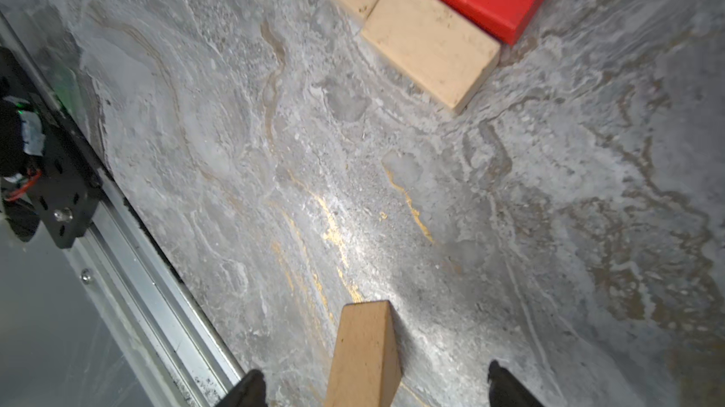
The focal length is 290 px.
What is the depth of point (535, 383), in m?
0.132
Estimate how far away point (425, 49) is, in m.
0.128
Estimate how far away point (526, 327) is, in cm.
13.2
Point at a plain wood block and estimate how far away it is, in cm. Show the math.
Location: (439, 49)
Edge pixels: (376, 3), (483, 81)
Size in the image = √((483 − 376)² + (81 − 3)²) = 132 px
Actual size ≈ 6.1 cm
Distance = focal length × actual size / size in the image = 290 × 6.1 / 132 = 13.4 cm
